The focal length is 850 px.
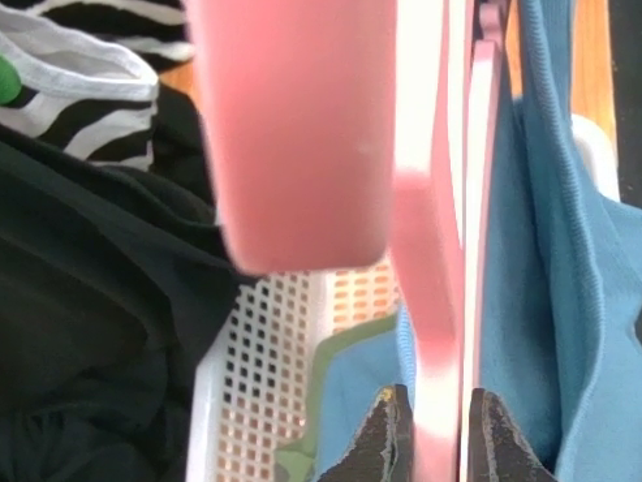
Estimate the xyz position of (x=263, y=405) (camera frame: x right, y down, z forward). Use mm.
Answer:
(-37, 111, 571)

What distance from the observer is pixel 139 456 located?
23.65 inches

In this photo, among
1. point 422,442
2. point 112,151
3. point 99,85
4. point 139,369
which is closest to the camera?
point 422,442

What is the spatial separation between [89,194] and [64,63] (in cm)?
8.6

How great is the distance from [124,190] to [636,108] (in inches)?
15.94

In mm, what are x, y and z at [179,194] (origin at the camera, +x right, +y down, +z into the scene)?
(-74, -24, 478)

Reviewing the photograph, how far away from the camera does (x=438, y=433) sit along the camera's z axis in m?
0.115

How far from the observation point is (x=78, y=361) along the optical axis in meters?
0.544

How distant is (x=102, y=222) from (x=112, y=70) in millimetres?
96

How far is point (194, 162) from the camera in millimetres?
636

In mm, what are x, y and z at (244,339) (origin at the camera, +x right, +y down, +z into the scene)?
(-49, 66, 574)

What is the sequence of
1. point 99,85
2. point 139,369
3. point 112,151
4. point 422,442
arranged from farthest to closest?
point 139,369 → point 112,151 → point 99,85 → point 422,442

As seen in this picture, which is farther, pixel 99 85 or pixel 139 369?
pixel 139 369

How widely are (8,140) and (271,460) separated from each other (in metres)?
0.289

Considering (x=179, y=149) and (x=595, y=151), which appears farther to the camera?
(x=179, y=149)

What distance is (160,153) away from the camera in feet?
1.980

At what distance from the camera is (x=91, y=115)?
17.96 inches

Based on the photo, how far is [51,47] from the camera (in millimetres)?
442

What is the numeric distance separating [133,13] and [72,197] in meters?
0.450

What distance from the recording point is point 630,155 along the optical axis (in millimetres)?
620

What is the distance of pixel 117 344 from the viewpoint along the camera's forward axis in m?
0.539

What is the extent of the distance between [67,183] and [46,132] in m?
0.070
